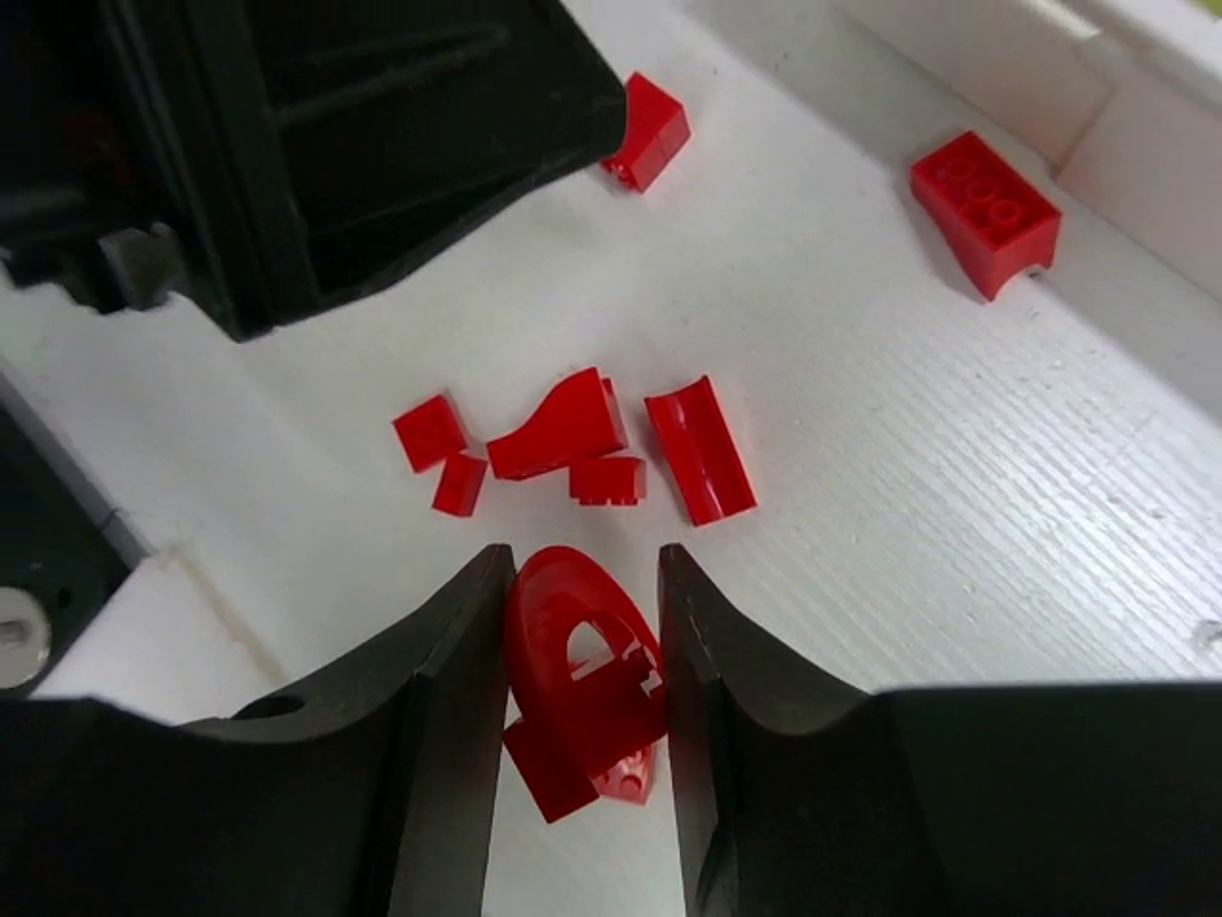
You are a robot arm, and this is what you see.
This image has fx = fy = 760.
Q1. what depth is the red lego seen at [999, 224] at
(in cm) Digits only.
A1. 15.9

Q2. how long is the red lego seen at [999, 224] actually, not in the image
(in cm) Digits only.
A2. 3.4

